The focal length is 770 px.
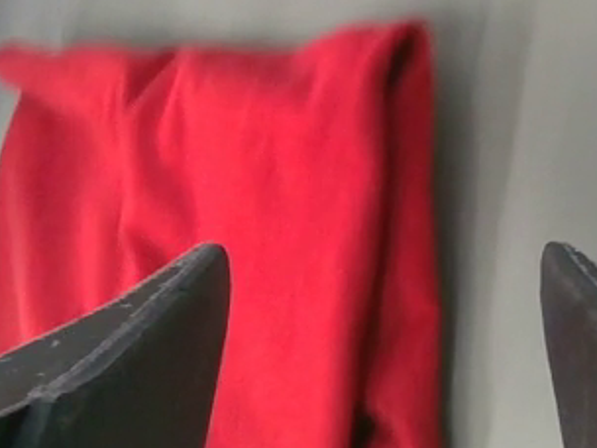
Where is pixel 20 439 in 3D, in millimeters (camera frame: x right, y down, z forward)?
(-24, 19, 74)

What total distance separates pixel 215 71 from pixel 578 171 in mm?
121

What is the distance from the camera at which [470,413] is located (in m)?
0.21

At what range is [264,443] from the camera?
0.838ft

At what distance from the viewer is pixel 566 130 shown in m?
0.19

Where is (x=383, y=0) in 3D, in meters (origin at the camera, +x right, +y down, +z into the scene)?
(0.026, -0.070, 0.235)

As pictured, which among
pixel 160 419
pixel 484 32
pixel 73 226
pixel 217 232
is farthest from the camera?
pixel 73 226

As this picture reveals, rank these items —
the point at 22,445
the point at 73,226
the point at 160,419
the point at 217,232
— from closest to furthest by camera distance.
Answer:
the point at 22,445 < the point at 160,419 < the point at 217,232 < the point at 73,226

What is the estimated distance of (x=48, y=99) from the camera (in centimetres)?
35.0

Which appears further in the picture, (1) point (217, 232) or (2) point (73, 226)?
(2) point (73, 226)

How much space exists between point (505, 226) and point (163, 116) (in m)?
0.14

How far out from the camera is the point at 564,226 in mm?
192

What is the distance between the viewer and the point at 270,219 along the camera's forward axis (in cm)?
24.8

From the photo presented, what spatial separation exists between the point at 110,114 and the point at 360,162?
0.13m

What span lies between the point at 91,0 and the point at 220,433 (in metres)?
0.21

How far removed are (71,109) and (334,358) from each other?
175 millimetres

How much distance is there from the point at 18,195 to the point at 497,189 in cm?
24.3

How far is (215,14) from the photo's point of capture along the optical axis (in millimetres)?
300

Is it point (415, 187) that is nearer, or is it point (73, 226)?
point (415, 187)

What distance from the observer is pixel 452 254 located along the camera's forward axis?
0.22m

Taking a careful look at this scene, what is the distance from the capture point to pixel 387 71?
0.22 meters

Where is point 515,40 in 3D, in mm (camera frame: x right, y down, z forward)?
(59, -50, 201)

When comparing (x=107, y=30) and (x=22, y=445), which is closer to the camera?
(x=22, y=445)
